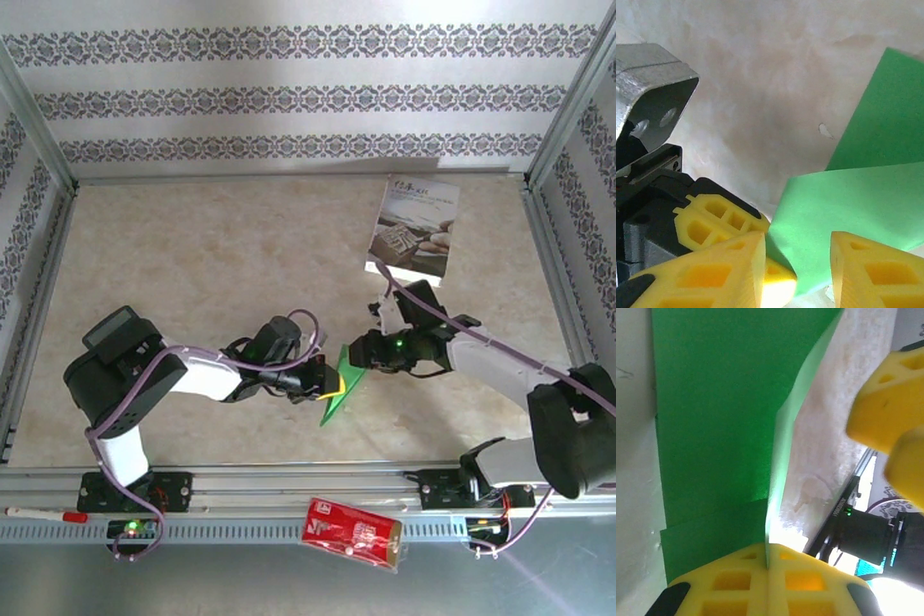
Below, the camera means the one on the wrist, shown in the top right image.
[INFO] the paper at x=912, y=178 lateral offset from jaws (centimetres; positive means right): 4.7
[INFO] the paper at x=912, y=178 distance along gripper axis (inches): 1.1
